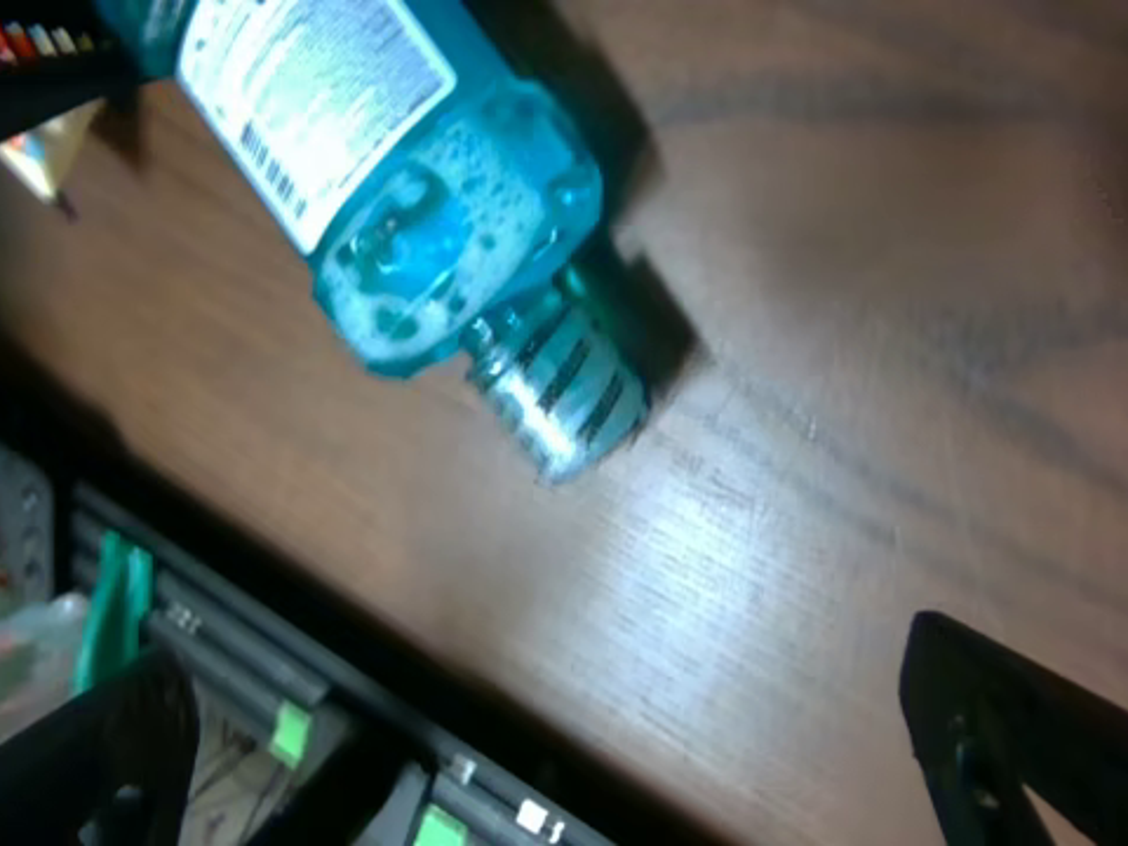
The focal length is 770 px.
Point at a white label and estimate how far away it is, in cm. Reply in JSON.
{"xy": [311, 74], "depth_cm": 16.2}
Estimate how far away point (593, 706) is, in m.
0.228
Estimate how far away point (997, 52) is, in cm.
13.7
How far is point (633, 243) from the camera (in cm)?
17.9
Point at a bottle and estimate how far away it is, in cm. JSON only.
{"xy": [417, 163], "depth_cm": 15.7}
